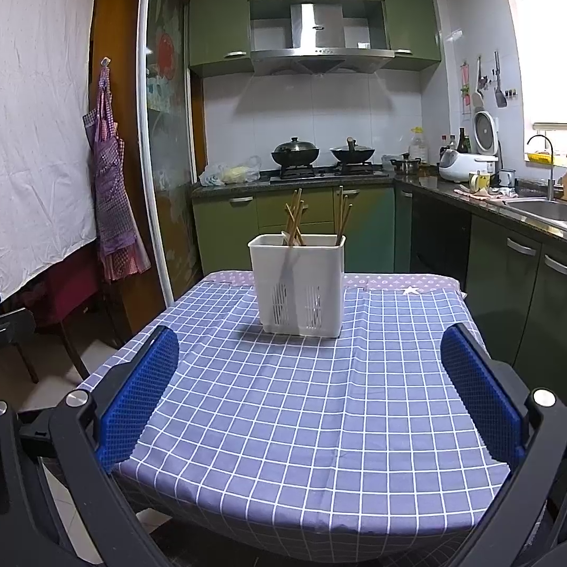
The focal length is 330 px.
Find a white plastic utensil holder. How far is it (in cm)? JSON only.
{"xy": [299, 283], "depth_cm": 49.1}
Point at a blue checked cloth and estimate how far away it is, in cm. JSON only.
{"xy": [309, 399], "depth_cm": 37.8}
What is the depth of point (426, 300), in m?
0.60
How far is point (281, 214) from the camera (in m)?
1.99
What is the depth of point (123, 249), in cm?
134.8
